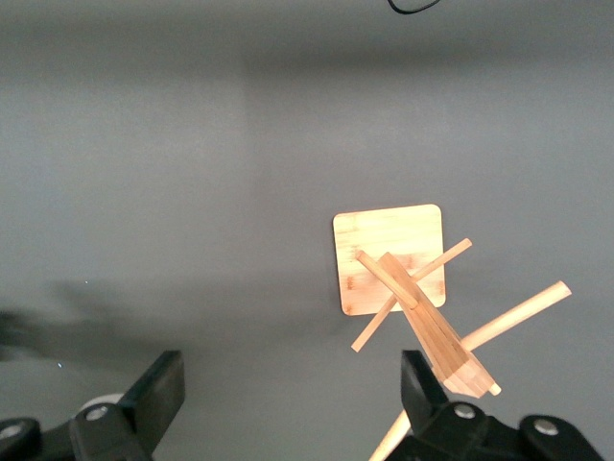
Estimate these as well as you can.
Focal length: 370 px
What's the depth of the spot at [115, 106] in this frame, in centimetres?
55.9cm

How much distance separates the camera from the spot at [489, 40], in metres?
0.533m

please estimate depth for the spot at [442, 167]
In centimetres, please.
55.9cm

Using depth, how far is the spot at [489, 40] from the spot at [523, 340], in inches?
18.2in

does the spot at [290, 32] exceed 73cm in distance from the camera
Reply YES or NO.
NO

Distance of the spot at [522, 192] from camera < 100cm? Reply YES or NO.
YES

